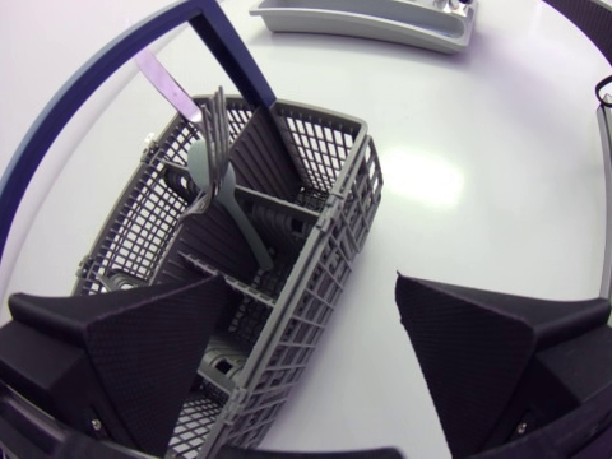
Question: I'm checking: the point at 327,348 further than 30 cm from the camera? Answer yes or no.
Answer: no

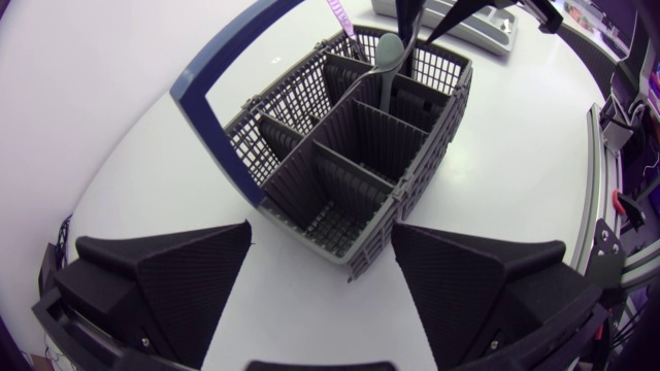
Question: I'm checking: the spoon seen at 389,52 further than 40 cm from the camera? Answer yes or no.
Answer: no

